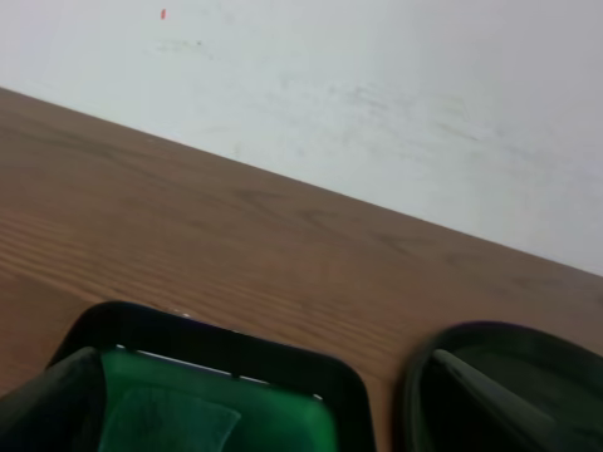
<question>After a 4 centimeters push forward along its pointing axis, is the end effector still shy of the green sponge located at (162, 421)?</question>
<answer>yes</answer>
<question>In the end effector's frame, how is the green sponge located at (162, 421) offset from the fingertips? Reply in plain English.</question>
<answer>The fingertips will meet the green sponge located at (162, 421) after a gripper-frame move of 56 millimeters to the left, 124 millimeters down and 84 millimeters forward.</answer>
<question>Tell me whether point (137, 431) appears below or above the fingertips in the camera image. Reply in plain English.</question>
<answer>In the camera image, point (137, 431) is below the fingertips.</answer>
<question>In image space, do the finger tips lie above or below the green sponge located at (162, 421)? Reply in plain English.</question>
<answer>In the camera image, the finger tips are above the green sponge located at (162, 421).</answer>
